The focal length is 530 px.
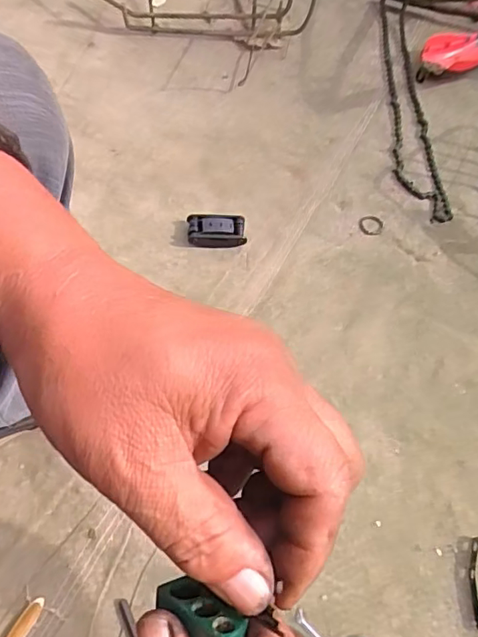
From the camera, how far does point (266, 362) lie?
0.537 ft

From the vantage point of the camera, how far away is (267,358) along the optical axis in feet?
0.540

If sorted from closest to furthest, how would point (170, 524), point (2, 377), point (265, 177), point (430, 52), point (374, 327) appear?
point (170, 524), point (2, 377), point (374, 327), point (265, 177), point (430, 52)

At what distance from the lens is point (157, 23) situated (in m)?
0.944

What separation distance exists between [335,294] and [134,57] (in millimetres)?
555

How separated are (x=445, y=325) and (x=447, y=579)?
1.076 feet

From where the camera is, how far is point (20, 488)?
0.630 metres

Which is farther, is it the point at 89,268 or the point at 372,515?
the point at 372,515

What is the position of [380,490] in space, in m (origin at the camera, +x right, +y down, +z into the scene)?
(0.176, 0.215, 0.658)

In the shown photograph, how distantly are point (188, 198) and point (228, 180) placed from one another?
69mm

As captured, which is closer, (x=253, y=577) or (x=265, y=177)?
(x=253, y=577)

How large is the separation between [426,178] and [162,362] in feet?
2.602

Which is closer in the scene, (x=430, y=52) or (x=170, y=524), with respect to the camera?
(x=170, y=524)

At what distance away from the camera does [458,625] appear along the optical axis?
596 millimetres

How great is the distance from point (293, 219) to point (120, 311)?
0.673 meters

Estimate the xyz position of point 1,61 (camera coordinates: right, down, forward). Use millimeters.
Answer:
(-128, -137, 287)

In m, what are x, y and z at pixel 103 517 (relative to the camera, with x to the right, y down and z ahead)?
(-0.161, 0.236, 0.623)

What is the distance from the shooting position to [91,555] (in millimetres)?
606

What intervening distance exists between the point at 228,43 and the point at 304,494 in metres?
0.933

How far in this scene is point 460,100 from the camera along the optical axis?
901 mm

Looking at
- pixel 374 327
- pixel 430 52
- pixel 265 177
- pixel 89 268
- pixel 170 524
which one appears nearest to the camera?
pixel 170 524

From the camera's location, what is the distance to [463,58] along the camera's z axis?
921 mm

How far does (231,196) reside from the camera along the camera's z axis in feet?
2.682
